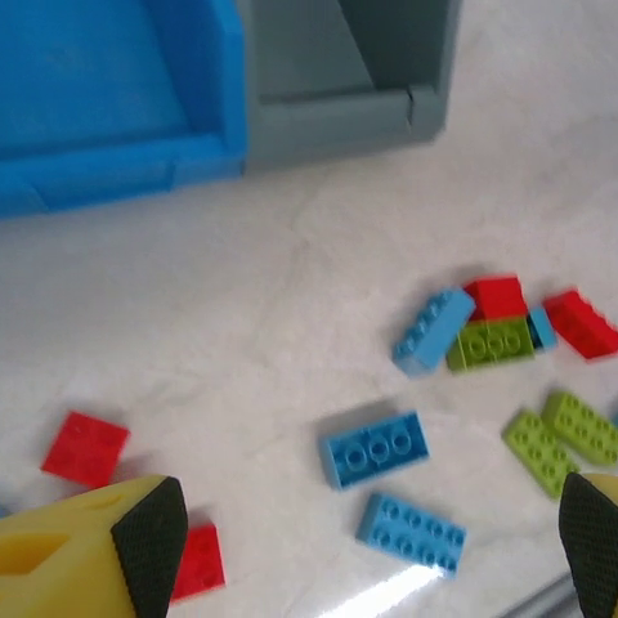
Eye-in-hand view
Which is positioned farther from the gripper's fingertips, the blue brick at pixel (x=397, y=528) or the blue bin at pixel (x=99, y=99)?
blue bin

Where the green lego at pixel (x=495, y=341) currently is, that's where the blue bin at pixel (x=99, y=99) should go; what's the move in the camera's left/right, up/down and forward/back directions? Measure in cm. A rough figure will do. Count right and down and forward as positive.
(26, 16, 5)

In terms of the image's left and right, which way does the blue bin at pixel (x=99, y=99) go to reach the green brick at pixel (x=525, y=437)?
right

